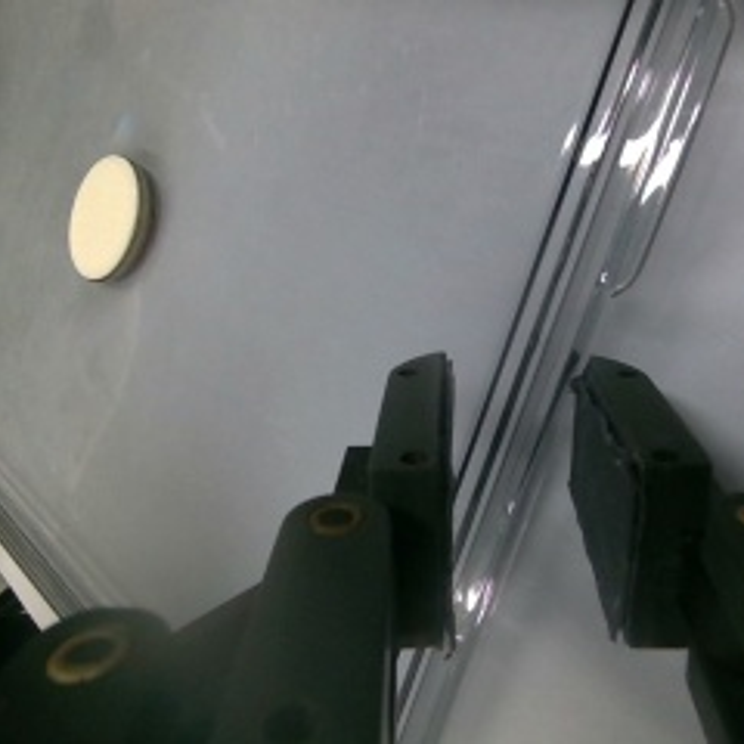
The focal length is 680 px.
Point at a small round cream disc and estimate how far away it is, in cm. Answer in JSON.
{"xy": [110, 206], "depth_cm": 18.3}
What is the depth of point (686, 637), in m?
0.07
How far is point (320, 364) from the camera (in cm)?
14.2
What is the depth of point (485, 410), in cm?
11.9
